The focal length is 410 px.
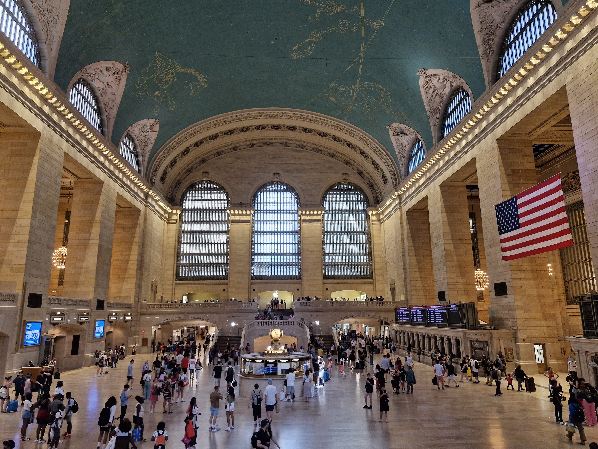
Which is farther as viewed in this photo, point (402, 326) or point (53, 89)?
point (402, 326)

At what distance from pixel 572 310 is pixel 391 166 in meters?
16.0

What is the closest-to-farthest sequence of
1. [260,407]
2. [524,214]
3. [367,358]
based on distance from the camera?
[260,407] < [524,214] < [367,358]

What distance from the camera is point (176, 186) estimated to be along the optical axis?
3744 centimetres

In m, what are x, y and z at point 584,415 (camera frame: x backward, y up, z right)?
(-8.51, -3.96, 5.92)

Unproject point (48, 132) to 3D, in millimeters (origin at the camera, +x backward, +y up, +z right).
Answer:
(-17828, 4000, -10881)

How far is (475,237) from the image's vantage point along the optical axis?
31531 mm

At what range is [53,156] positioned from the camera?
18.3 metres

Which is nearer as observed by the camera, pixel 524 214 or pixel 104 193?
pixel 524 214

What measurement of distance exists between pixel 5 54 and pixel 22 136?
12.2ft

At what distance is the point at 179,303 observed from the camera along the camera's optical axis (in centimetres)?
2958

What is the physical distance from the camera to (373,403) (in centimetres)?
1179

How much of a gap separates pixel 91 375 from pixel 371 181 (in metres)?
27.9

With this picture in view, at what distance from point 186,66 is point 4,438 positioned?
20.5 m

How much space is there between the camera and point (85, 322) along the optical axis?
69.5 feet

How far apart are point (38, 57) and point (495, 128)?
64.6 ft

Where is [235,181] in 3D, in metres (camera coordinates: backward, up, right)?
(-38.16, 4.01, -5.86)

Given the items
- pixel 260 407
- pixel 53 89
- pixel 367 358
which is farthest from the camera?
pixel 367 358

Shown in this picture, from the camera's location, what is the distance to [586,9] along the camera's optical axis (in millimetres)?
12125

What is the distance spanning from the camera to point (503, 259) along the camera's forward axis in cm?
1582

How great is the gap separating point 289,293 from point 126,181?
1823 cm

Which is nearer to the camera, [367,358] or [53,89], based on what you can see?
[53,89]

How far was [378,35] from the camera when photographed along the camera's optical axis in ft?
70.7
